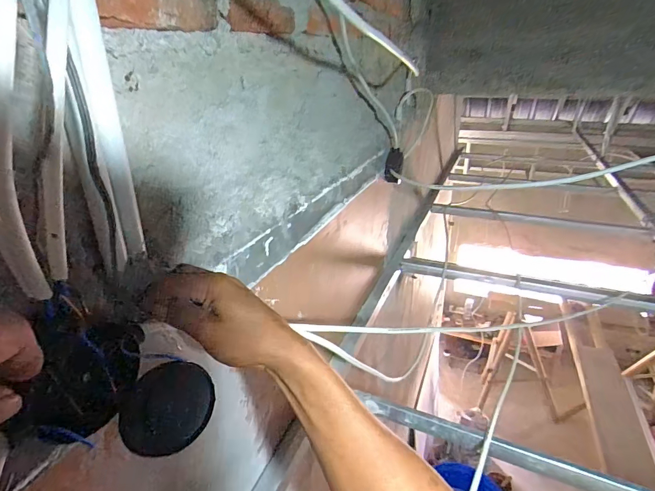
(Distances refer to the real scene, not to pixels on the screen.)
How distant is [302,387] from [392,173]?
2.560 ft

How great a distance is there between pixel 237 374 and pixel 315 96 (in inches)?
17.84

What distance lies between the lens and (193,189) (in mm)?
428

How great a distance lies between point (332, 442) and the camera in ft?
1.060

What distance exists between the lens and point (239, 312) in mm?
322

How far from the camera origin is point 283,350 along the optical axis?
0.325 metres

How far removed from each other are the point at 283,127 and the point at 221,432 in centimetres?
43.4

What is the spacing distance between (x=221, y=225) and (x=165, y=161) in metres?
0.097

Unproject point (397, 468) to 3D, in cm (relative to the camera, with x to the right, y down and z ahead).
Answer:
(5.8, 18.3, 31.9)

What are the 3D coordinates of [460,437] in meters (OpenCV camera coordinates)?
(0.230, 0.335, 0.677)

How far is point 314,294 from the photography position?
28.13 inches

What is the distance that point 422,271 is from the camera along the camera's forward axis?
1241 mm

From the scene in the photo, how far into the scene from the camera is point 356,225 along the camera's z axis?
0.854 m

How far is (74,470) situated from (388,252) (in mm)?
973

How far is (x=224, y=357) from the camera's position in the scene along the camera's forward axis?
0.325 meters

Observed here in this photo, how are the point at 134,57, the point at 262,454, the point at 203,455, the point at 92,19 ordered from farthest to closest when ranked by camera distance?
the point at 262,454 > the point at 203,455 > the point at 134,57 > the point at 92,19

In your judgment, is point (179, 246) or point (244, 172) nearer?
point (179, 246)

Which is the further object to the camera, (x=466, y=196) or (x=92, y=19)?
(x=466, y=196)

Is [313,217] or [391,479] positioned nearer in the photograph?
[391,479]

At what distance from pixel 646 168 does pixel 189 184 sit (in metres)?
2.448

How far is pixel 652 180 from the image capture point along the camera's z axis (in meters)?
1.937

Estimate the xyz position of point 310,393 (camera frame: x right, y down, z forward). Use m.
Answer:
(-0.014, 0.124, 0.327)

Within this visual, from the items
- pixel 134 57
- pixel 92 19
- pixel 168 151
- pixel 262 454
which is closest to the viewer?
pixel 92 19
